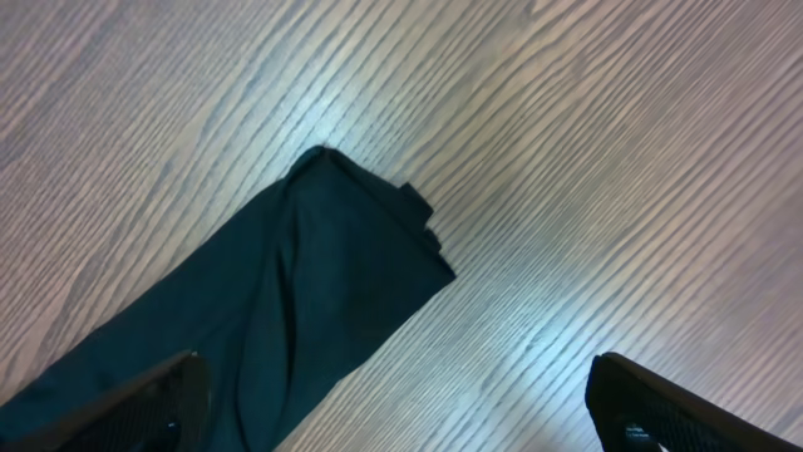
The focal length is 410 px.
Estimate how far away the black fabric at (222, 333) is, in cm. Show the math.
Real span ~ 14.8 cm
Edge pixels: (172, 273), (296, 422)
Span in the image = sqrt((296 - 172)**2 + (422 - 273)**2) = 194 px
Depth = focal length * real span / span in the image = 410 * 14.8 / 194 = 31.3 cm
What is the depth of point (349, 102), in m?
0.28
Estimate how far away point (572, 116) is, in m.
0.29
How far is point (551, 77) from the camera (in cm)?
28.3
